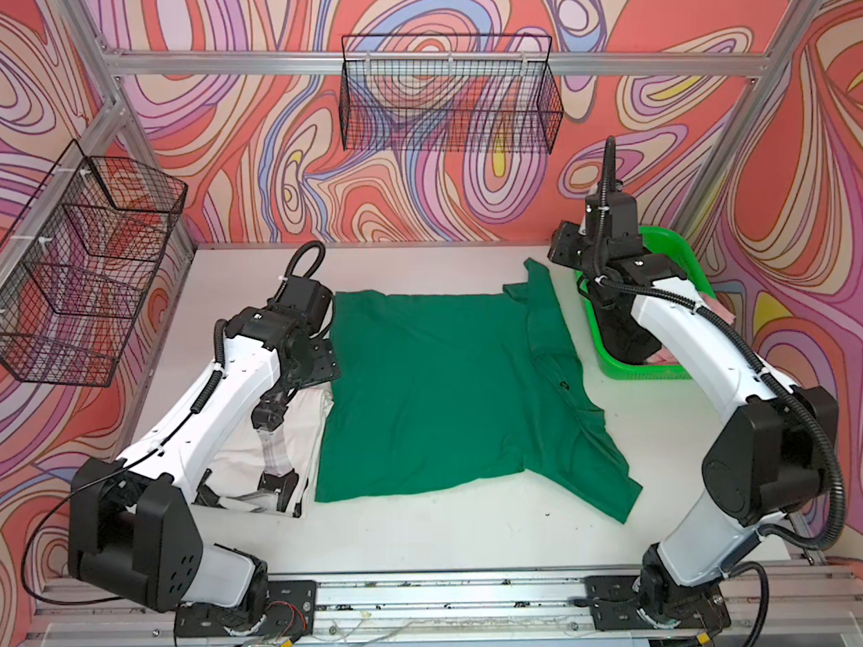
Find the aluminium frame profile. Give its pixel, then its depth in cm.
(113, 90), 93.8 cm
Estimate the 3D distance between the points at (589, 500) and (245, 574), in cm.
54.4
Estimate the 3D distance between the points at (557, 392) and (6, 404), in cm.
88.2
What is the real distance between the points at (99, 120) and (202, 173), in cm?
23.3
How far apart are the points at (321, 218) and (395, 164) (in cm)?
23.5
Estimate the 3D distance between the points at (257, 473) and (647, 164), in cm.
101.7
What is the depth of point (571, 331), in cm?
108.3
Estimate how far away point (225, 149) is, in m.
1.08
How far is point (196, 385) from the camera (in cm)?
50.6
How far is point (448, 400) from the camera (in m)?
0.96
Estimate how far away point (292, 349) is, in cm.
59.2
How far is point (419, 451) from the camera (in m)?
0.90
